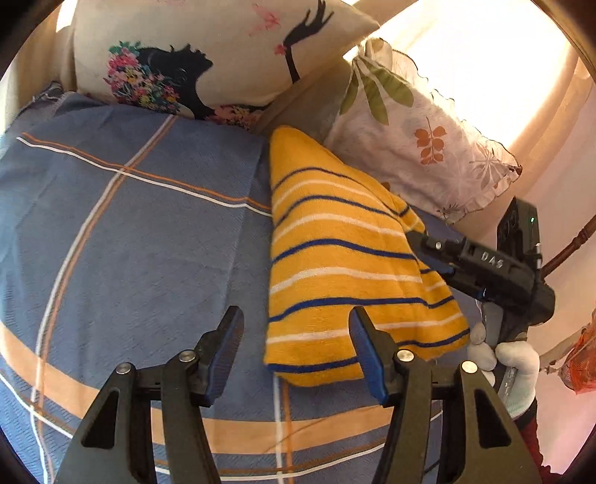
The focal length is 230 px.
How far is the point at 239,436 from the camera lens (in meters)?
0.111

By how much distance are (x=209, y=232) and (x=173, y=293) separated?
0.219ft

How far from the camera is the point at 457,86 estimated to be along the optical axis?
10.26 inches

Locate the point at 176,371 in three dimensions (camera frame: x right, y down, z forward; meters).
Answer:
(-0.041, 0.042, 0.063)

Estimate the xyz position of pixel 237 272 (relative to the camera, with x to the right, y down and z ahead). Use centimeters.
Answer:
(-4.9, 1.8, 18.5)

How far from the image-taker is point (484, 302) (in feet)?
0.541

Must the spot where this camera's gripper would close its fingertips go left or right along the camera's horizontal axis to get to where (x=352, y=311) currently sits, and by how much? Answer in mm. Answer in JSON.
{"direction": "right", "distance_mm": 28}

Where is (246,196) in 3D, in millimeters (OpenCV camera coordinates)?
(-53, -57, 236)

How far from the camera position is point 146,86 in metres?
0.186

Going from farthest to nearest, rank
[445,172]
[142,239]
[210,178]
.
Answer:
[445,172] → [210,178] → [142,239]

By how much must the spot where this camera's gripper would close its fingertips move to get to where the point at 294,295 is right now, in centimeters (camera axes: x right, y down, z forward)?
(-0.1, -0.4, 2.3)

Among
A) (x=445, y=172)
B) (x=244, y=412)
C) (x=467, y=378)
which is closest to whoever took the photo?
(x=467, y=378)

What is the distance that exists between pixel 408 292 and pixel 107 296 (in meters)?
0.245

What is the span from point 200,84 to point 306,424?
35.7cm

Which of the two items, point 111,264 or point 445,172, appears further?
point 445,172

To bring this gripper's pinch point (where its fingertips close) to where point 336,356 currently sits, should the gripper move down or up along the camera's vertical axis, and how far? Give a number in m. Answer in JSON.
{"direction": "down", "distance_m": 0.033}

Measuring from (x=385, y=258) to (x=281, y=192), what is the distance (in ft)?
0.372

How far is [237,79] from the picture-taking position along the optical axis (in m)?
0.211

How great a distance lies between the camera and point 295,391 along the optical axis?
0.146 meters

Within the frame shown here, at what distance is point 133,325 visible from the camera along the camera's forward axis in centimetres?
12.3

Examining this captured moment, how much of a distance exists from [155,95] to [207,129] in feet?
0.309

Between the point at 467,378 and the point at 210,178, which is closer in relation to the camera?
the point at 467,378

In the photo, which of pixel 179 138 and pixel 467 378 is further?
pixel 179 138

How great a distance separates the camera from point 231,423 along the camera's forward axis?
0.115 m

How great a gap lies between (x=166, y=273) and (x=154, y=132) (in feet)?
0.663

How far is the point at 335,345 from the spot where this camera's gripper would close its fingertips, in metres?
0.036

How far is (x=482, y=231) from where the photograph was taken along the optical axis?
579 mm
